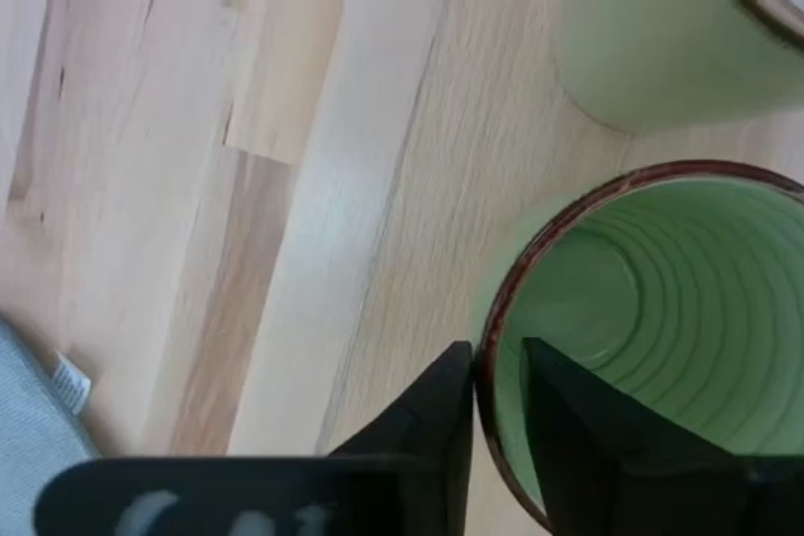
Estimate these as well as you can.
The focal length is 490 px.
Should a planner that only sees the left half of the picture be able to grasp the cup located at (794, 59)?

No

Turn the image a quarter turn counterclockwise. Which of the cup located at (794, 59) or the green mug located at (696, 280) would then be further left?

The cup

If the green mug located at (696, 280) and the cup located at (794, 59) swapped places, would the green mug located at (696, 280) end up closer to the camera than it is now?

Yes

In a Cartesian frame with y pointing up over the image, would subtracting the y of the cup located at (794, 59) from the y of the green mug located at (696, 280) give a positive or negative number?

Negative

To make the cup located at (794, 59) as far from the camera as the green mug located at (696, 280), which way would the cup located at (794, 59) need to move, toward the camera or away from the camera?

Away from the camera

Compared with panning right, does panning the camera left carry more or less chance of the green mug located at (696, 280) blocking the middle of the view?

Less

